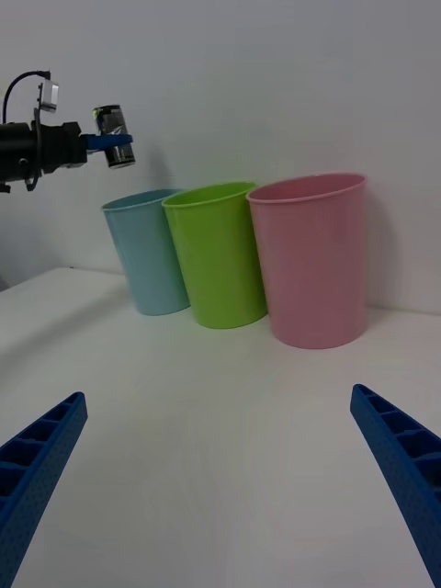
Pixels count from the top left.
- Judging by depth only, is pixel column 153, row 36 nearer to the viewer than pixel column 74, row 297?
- Yes
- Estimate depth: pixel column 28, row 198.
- 106.6 centimeters or so.
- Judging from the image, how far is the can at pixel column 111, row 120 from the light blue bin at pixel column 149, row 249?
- Approximately 20.9 centimeters.
